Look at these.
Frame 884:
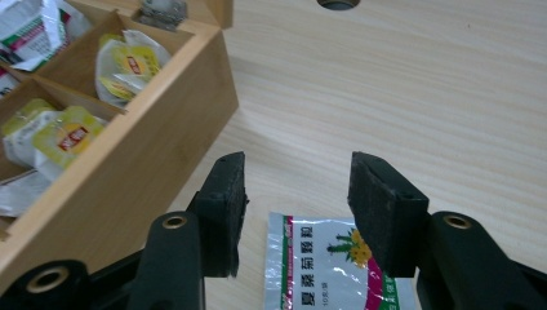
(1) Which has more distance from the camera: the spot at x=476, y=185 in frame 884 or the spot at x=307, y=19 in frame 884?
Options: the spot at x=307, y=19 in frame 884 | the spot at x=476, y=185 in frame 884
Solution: the spot at x=307, y=19 in frame 884
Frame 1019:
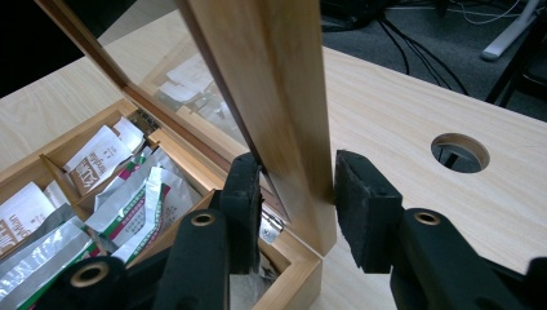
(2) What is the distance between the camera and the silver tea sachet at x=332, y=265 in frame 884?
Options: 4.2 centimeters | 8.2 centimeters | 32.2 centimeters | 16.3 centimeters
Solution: 16.3 centimeters
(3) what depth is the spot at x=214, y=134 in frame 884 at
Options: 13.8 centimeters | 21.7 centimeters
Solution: 21.7 centimeters
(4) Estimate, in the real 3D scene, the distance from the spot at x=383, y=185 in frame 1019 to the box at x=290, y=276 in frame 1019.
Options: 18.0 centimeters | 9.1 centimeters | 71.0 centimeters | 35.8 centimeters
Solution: 9.1 centimeters
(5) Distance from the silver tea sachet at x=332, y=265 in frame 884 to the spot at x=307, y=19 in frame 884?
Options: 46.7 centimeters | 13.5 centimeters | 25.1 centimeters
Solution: 25.1 centimeters
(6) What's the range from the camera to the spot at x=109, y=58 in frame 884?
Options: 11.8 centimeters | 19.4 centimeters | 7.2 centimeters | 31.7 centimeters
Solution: 19.4 centimeters
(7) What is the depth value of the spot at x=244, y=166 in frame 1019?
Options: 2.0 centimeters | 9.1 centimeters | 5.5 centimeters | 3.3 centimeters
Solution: 9.1 centimeters
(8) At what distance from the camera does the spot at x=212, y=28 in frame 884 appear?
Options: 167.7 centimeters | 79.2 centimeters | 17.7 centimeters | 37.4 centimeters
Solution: 17.7 centimeters
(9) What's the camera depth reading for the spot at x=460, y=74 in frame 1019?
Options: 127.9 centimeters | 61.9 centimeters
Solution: 127.9 centimeters
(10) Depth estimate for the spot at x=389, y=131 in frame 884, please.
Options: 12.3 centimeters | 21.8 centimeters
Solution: 21.8 centimeters
